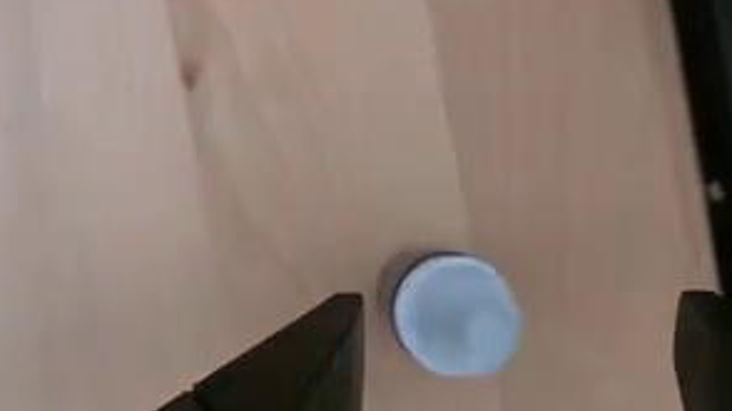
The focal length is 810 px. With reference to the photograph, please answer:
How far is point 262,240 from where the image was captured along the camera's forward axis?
0.485 ft

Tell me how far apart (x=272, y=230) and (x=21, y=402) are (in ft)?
0.171

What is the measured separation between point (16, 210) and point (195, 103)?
3.5cm

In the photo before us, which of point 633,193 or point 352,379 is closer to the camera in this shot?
point 352,379

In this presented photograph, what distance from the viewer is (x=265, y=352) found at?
84mm

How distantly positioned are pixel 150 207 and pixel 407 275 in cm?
4.7

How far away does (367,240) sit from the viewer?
0.150 meters

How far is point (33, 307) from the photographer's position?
0.144 metres

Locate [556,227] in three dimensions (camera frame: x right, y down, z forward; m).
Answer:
(0.037, 0.004, 0.154)

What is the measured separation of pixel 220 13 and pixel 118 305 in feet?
0.179

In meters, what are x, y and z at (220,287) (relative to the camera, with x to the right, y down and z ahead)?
(-0.026, 0.015, 0.147)

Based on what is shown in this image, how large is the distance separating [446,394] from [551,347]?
0.073 feet

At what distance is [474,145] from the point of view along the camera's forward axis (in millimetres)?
152

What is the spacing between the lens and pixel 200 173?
146 mm

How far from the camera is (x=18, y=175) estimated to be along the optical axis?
143 millimetres

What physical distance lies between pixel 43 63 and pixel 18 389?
5.6cm

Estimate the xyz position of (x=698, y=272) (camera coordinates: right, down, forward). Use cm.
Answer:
(6.7, 1.4, 15.9)

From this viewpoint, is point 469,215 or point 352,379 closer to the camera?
point 352,379

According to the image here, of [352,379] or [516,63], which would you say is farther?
[516,63]

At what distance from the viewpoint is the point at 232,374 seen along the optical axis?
7.9cm

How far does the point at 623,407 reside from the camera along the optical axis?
157 mm
